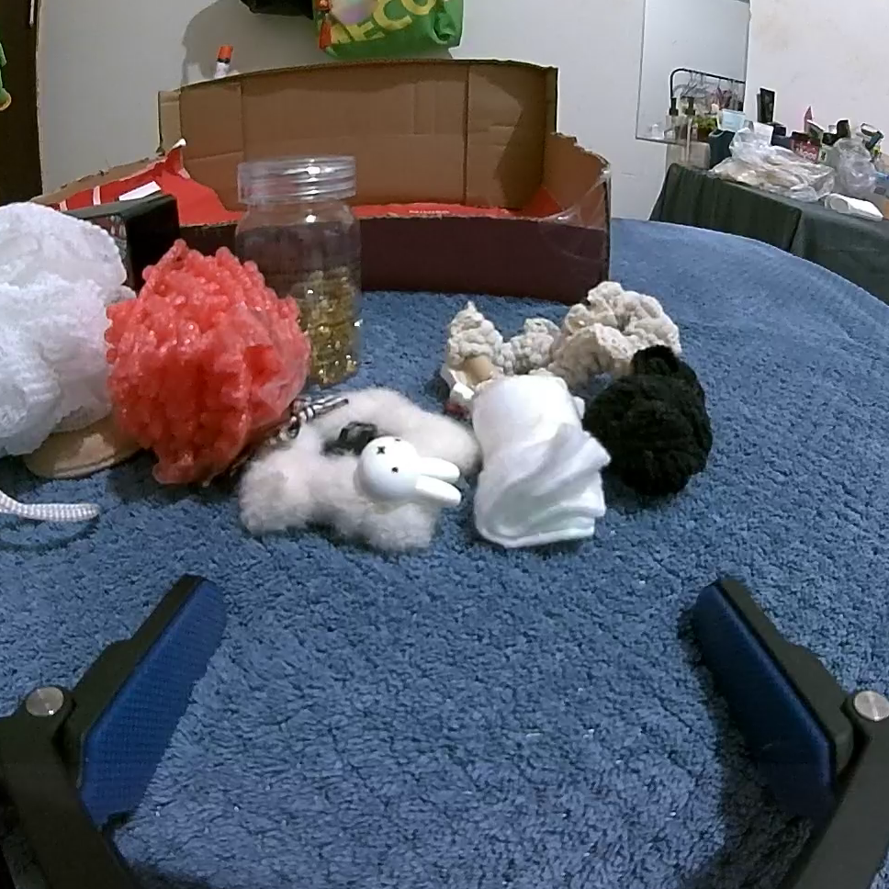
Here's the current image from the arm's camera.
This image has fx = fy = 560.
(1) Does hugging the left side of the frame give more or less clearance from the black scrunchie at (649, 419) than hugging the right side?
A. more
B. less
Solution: A
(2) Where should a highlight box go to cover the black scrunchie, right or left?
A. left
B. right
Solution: B
